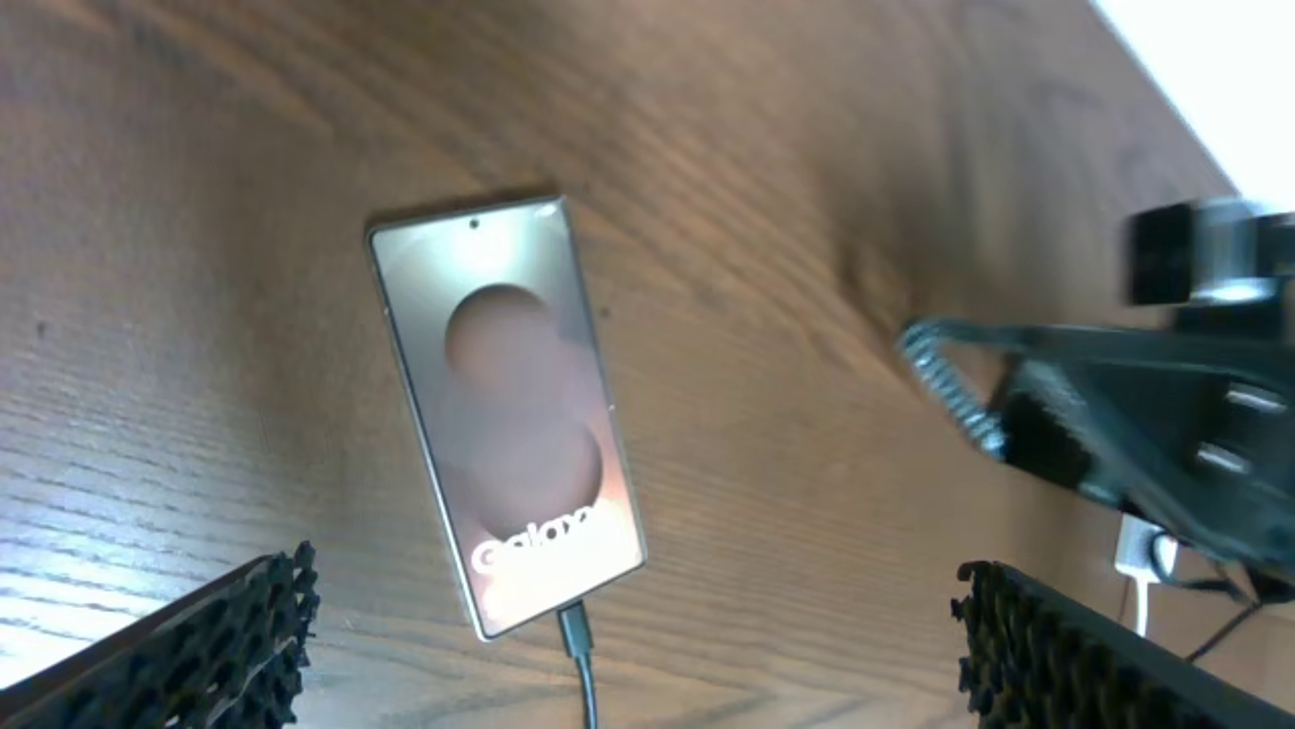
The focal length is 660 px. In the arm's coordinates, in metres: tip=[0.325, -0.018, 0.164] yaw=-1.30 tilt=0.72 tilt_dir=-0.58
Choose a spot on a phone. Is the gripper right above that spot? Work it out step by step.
Phone: at (478, 266)
Going straight down, the gripper lands at: (386, 452)
Gap right in the image ≈ 0.030 m
Gap up in the image ≈ 0.070 m
Image right, in the arm's axes = (cos(yaw), sin(yaw)) = (cos(-1.30), sin(-1.30)) = (0.267, -0.964)
Image up, in the arm's axes = (-sin(yaw), cos(yaw)) = (0.964, 0.267)
Move = gap right × image right + gap up × image up = 0.030 × (0.267, -0.964) + 0.070 × (0.964, 0.267) = (0.075, -0.010) m
New position = tip + move = (0.325, -0.018) + (0.075, -0.010) = (0.400, -0.028) m
Length of the move = √(0.075² + (-0.010)²) = 0.076 m
Lined up (within 0.02 m)? 0.076 ≥ 0.02, so no
